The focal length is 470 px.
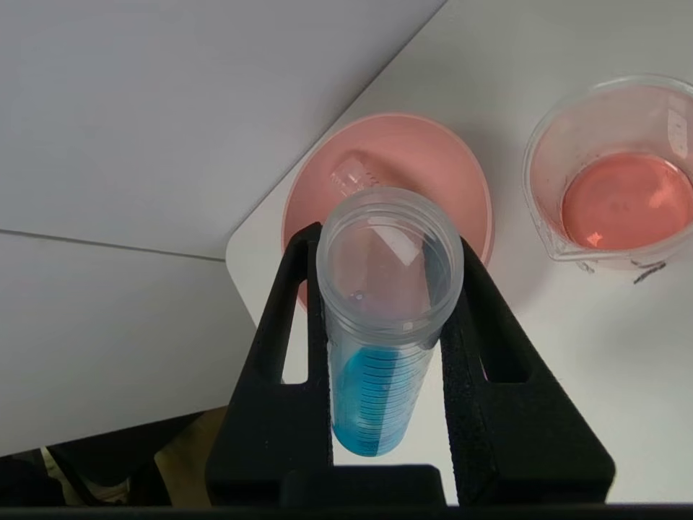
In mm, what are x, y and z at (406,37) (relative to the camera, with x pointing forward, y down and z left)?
(379, -182, -49)

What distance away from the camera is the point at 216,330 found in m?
0.626

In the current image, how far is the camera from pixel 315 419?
0.242 feet

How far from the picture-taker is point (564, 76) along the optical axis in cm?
31.7

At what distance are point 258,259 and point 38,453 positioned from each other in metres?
0.632

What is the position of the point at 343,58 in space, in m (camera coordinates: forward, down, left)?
(0.363, -0.158, 0.003)

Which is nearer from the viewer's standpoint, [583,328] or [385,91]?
[583,328]

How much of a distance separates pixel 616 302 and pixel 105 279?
40.5cm

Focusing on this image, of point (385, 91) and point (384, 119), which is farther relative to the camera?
point (385, 91)

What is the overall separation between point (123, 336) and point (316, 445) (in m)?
0.503

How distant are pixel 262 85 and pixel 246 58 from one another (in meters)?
0.029

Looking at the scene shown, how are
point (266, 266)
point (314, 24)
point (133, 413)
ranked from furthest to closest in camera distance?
point (133, 413)
point (266, 266)
point (314, 24)

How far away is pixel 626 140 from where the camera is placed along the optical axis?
0.946 feet

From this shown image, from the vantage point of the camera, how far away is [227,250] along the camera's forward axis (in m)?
0.474

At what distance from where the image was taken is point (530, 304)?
0.316 m

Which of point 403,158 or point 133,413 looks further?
point 133,413

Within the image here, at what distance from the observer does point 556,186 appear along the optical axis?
10.96 inches

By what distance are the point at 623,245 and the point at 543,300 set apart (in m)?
0.058

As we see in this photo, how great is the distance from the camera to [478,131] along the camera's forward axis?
1.132 feet

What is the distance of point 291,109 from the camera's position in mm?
377

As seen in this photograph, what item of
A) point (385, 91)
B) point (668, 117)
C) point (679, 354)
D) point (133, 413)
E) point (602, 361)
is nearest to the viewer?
point (668, 117)

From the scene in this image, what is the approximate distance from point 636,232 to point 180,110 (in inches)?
12.07

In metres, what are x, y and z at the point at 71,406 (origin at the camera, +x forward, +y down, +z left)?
(0.563, 0.179, 0.337)
